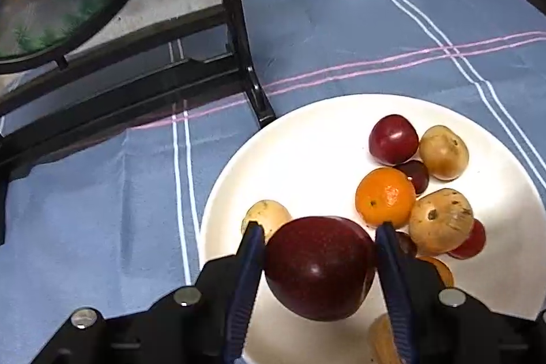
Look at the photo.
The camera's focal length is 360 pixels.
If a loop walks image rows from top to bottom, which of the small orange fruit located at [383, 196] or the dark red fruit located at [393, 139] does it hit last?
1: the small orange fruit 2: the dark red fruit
1: the small orange fruit
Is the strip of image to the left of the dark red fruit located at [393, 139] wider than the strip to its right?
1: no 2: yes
2: yes
